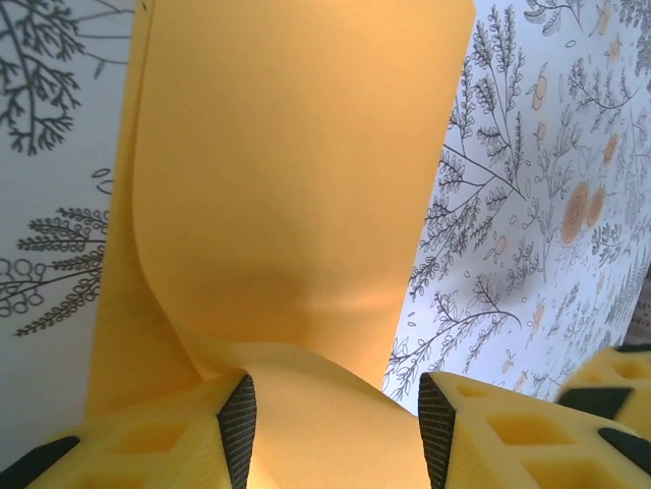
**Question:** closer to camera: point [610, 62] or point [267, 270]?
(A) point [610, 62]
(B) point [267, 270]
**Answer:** B

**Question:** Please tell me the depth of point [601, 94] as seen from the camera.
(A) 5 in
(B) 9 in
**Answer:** B

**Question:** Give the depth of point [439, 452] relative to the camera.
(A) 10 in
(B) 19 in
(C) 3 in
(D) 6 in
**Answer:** C

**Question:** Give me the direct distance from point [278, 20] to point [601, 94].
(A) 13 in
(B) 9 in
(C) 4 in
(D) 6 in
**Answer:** B

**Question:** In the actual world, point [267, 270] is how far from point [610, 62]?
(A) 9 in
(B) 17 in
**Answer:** A

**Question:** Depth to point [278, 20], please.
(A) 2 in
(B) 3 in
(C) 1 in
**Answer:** B

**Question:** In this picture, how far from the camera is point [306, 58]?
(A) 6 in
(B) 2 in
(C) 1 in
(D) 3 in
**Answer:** D

